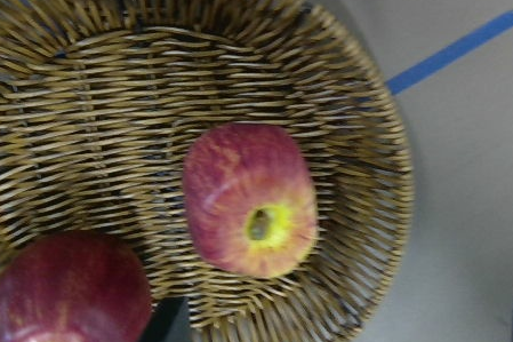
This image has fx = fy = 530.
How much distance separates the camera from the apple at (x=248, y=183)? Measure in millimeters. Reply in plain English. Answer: In camera coordinates, the apple at (x=248, y=183) has a depth of 224 mm.
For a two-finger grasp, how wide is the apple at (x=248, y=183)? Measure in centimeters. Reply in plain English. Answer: To fit around the apple at (x=248, y=183), the fingers should spread 5.7 cm.
